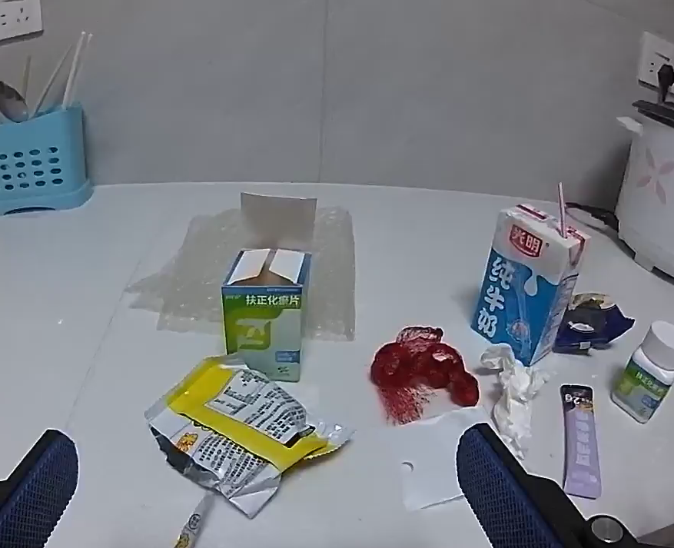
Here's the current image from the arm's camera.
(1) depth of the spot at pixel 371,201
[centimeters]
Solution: 61.5 centimeters
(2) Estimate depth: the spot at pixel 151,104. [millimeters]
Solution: 568 millimeters
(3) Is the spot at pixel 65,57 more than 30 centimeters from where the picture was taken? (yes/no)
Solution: yes
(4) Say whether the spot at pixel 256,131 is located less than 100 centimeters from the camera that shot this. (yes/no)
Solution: yes
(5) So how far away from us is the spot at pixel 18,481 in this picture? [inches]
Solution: 2.6 inches
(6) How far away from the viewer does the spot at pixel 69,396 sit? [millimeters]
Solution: 271 millimeters
